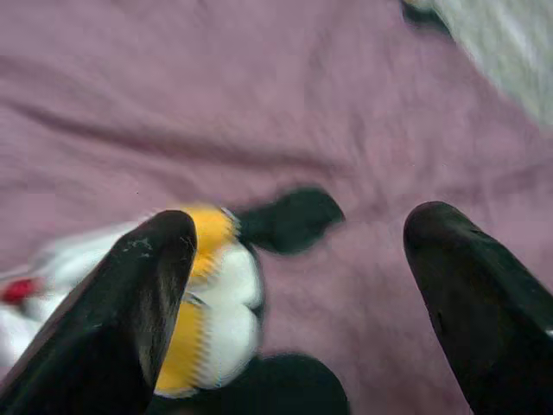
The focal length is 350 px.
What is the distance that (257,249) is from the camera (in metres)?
0.154

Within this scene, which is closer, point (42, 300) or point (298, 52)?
point (42, 300)

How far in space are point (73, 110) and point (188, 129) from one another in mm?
55

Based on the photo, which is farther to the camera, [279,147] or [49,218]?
[279,147]

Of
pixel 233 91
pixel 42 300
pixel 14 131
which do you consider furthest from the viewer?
pixel 233 91

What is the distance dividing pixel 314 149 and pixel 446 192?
0.071 m

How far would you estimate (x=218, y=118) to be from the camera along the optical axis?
0.596 ft

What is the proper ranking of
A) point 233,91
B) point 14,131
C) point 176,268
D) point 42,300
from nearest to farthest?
point 176,268
point 42,300
point 14,131
point 233,91

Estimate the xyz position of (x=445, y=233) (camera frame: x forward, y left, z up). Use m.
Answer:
(0.080, -0.038, -0.006)

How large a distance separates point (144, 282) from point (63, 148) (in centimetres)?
12.5

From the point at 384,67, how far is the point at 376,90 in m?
0.023

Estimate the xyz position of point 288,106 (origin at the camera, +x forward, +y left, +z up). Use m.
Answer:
(0.194, -0.005, 0.055)

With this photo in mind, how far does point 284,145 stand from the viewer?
18.0cm

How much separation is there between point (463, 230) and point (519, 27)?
32.6 cm

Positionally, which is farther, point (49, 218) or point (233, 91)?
point (233, 91)

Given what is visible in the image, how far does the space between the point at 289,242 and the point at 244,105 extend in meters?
0.083

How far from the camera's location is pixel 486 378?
0.065 metres

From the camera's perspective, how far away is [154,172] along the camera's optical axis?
0.160m

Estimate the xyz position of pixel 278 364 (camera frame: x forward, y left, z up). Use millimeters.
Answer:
(132, 0, -59)

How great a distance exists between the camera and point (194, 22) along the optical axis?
0.724ft

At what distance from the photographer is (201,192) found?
0.523ft

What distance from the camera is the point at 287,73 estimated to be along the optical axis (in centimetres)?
20.7

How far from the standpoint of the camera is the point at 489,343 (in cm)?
6.5
